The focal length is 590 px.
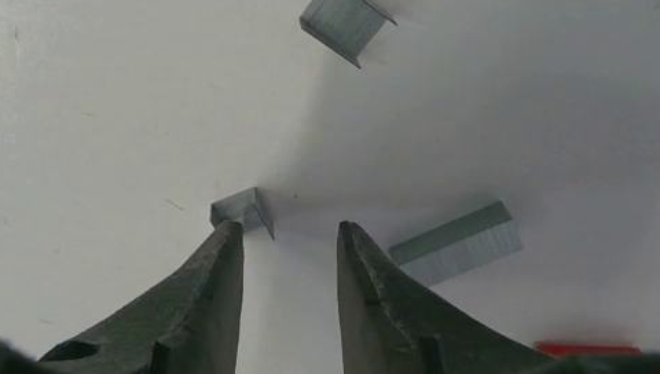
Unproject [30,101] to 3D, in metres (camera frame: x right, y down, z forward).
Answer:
(-0.070, -0.020, 0.132)

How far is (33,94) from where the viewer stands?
0.132 m

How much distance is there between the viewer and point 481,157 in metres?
0.156

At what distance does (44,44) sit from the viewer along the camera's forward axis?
0.126 meters

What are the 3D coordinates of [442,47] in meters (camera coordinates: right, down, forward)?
(0.026, -0.032, 0.138)

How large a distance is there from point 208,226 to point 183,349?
8.5 centimetres

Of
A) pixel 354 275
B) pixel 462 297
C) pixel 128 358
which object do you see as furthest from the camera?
pixel 462 297

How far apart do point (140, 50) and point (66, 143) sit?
0.102ft

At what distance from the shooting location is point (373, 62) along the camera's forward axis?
13.8cm

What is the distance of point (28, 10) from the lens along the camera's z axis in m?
0.121

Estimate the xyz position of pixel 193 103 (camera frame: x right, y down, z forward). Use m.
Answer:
(-0.032, -0.020, 0.138)

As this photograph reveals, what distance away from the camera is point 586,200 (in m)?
0.168

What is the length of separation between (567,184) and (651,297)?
0.058 metres

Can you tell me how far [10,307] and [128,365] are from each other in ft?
0.401

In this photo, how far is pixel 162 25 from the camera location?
0.127 m

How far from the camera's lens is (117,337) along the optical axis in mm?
78

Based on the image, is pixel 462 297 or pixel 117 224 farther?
pixel 462 297

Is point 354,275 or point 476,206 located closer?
point 354,275

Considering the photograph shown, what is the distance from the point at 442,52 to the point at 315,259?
0.219 ft

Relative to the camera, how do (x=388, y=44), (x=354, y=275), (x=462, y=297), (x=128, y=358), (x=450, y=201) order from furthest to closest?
(x=462, y=297), (x=450, y=201), (x=388, y=44), (x=354, y=275), (x=128, y=358)

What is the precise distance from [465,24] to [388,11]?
18 mm

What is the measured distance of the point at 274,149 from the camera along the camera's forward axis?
0.482 ft

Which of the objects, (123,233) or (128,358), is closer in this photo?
(128,358)
